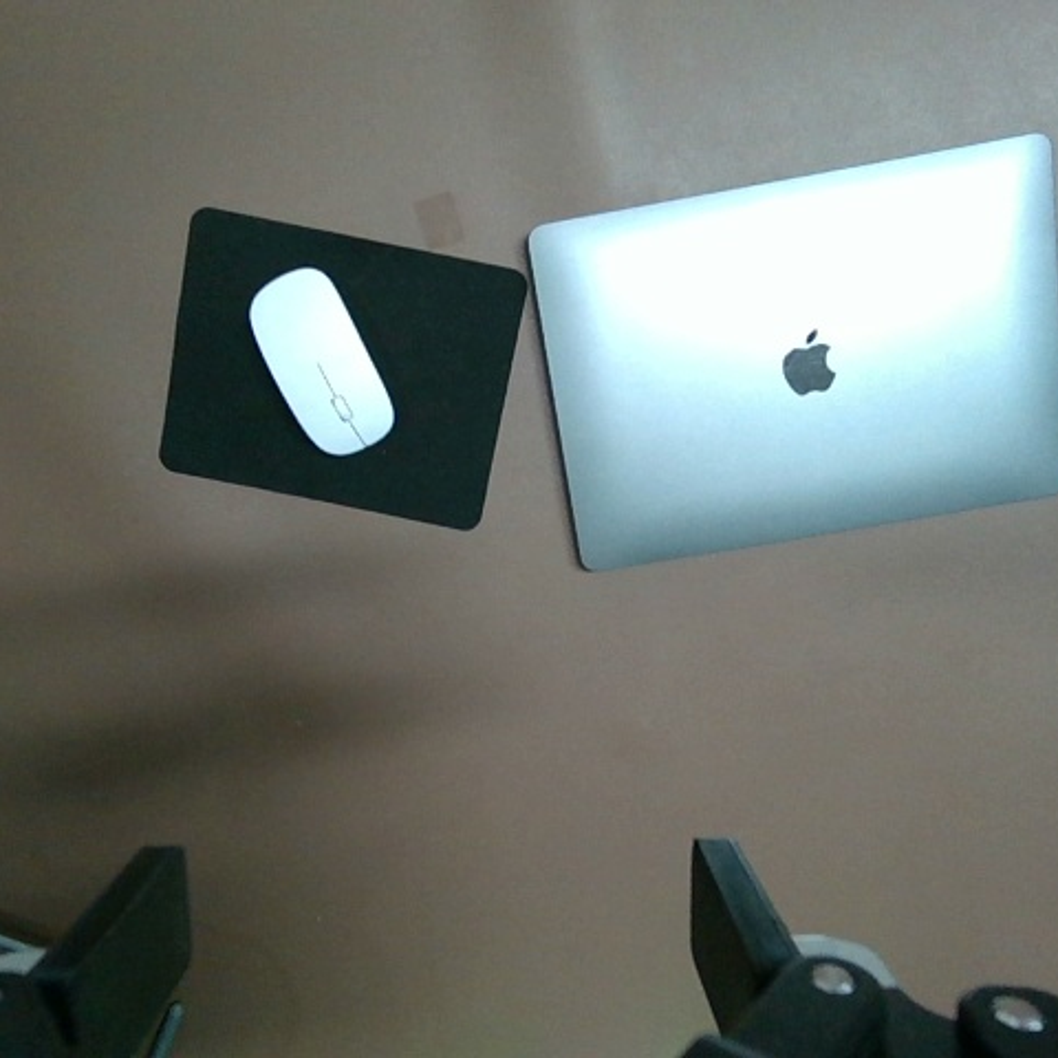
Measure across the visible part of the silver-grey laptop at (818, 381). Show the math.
True span ≈ 20.9 cm
Edge pixels: (785, 182), (843, 530)
Span in the image = √((843 - 785)² + (530 - 182)²) = 353 px
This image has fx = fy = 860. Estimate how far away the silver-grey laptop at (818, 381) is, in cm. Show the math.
Depth = focal length · true span / span in the image = 860 · 20.9 / 353 = 50.9 cm
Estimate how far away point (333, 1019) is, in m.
0.61
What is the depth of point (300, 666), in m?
0.56
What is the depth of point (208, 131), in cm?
49.8
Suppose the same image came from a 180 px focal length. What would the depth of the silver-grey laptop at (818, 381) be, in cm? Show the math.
Depth = focal length · true span / span in the image = 180 · 20.9 / 353 = 10.7 cm
